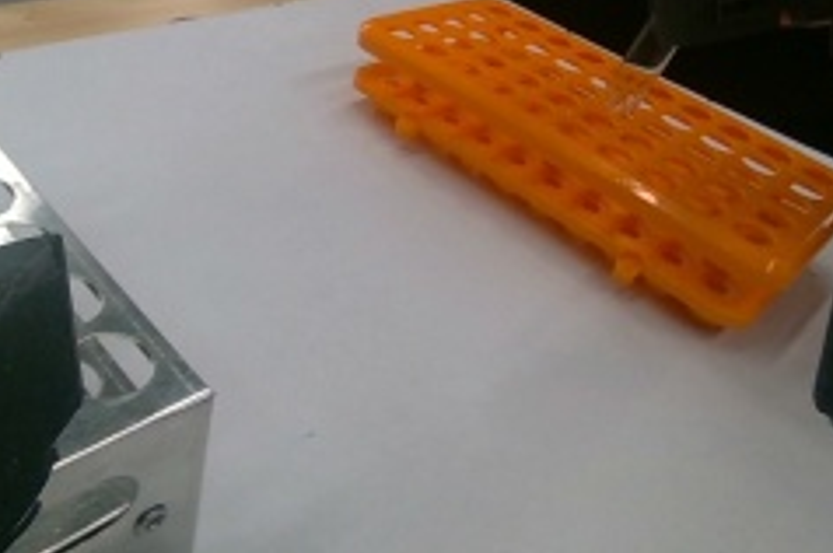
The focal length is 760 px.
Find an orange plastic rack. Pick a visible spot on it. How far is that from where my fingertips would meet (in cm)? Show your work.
Where the fingertips would meet: pixel (434, 262), depth: about 11.2 cm
Orange plastic rack: pixel (708, 208), depth: about 32.5 cm
Ahead = object depth - fingertip depth = 32.5 - 11.2 = 21.3 cm
Right of the fingertips: about 13.7 cm
Down from the fingertips: about -1.9 cm
Total distance = sqrt(ahead^2 + right^2 + down^2) = sqrt(21.3^2 + 13.7^2 + (-1.9)^2) = 25.4 cm
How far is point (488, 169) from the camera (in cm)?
37.8
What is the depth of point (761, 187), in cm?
34.7
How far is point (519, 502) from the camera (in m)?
0.246
